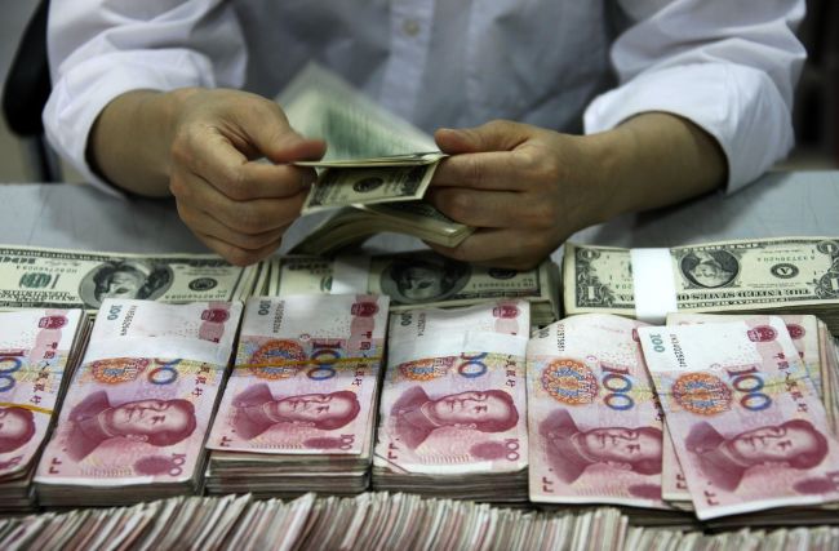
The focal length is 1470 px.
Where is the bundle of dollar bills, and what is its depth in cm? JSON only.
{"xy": [418, 281], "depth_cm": 79.4}
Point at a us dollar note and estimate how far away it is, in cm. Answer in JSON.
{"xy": [368, 186], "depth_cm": 73.4}
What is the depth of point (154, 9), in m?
0.88
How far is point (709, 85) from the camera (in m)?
0.83
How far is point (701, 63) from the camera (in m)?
0.86
